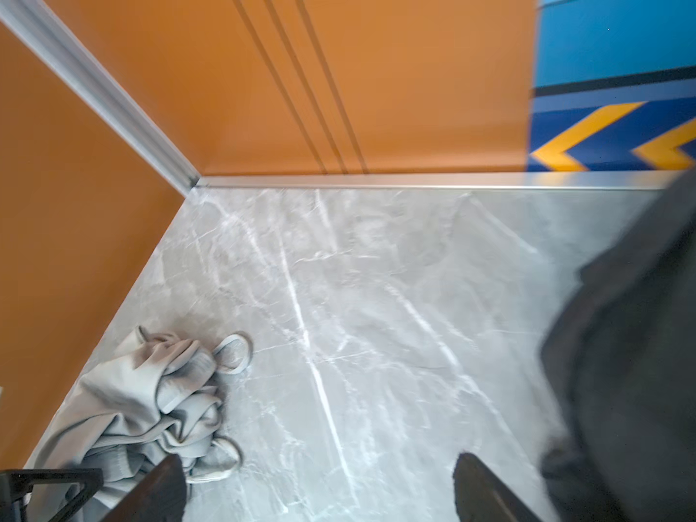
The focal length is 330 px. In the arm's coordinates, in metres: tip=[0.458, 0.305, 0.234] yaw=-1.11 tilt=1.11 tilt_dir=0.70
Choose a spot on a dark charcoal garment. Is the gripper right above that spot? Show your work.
Dark charcoal garment: at (668, 356)
Where the gripper would land: (434, 498)
Offset right in the image ≈ 0.146 m
Offset up in the image ≈ 0.055 m
Image right, in the arm's axes = (cos(yaw), sin(yaw)) = (cos(-1.11), sin(-1.11)) = (0.445, -0.896)
Image up, in the arm's axes = (-sin(yaw), cos(yaw)) = (0.896, 0.445)
Move = offset right * image right + offset up * image up = 0.146 * (0.445, -0.896) + 0.055 * (0.896, 0.445) = (0.114, -0.106) m
Target = tip + move = (0.458, 0.305) + (0.114, -0.106) = (0.572, 0.199) m
Length of the move = sqrt(0.114^2 + (-0.106)^2) = 0.156 m
Lined up (within 0.02 m)? 0.156 >= 0.02, so no
